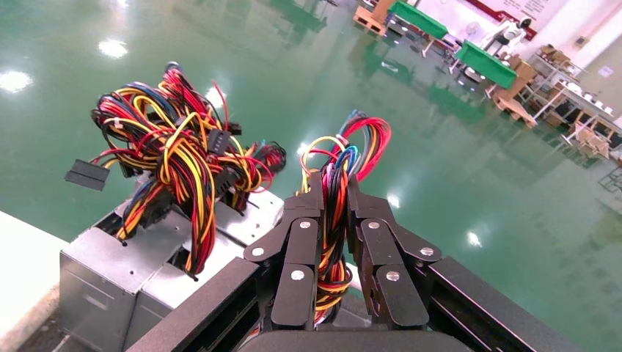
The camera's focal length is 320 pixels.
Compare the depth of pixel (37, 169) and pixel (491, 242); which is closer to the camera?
Pixel (37, 169).

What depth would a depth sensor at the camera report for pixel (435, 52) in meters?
5.53 metres.

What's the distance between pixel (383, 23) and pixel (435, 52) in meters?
1.47 metres.

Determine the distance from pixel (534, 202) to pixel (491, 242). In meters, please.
1.20 metres.

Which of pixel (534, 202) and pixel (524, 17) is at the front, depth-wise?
Pixel (534, 202).

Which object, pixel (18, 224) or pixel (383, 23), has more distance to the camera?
Pixel (383, 23).

